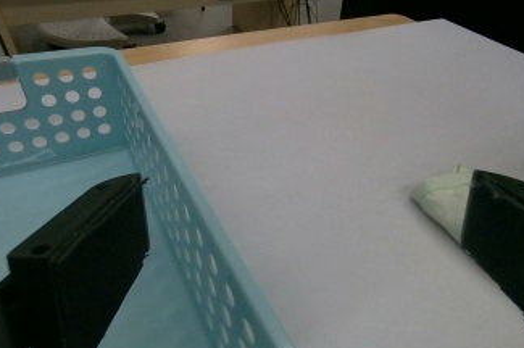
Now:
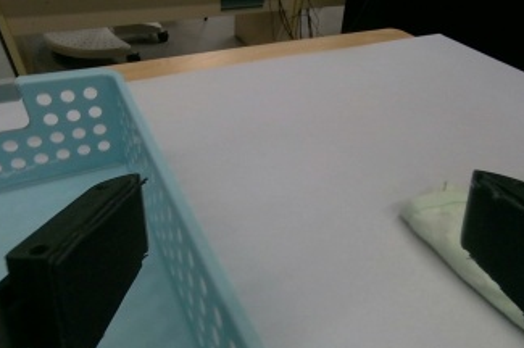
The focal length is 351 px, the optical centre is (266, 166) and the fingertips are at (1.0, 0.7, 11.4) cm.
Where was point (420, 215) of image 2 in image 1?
[433, 196]
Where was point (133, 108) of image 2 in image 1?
[135, 89]
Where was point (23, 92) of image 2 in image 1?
[19, 71]
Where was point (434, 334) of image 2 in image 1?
[449, 318]
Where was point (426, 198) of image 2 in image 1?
[439, 179]
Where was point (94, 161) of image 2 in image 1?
[94, 145]
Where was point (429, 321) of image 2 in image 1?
[444, 304]
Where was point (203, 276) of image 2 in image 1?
[215, 257]
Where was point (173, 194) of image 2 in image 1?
[180, 172]
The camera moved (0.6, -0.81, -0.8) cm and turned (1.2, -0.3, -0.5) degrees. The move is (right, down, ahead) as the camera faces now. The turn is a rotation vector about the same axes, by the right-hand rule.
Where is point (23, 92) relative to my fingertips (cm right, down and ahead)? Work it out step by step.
Match in image 1: (19, 71)
Lens distortion: small
Corrected for the turn = (19, 71) rotated by (-1.2, 0.3, 0.5) degrees = (24, 77)
Shift in y = 77 - 92 = -15 px
Pixels from centre = 77 - 166 = -89 px
Depth = (focal length × move down - pixels from centre × move ahead) / shift = (351 × (-0.81) - (-89) × (-0.8)) / (-15) = (-284.31 - 71.2) / (-15) = -355.51 / (-15) = 23.7 cm
Right of the camera ≈ -16.6 cm
Down from the camera ≈ -5.0 cm
From the fingertips = (right, down, depth) - fingertips = (-16.6, -5.0, 23.7) - (1.0, 0.7, 11.4) = (-17.6, -5.7, 12.3) cm
Is that point where the fingertips would close? no
